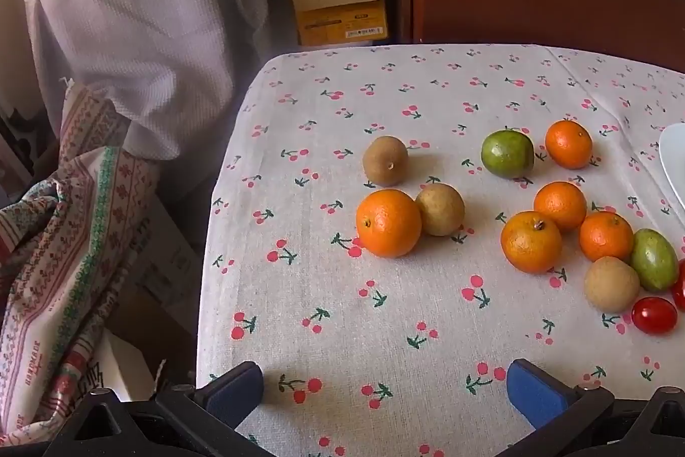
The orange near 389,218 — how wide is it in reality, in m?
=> ~0.03 m
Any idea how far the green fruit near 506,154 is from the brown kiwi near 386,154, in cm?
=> ~7 cm
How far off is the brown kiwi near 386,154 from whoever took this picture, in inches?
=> ~8 in
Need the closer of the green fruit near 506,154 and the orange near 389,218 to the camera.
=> the orange
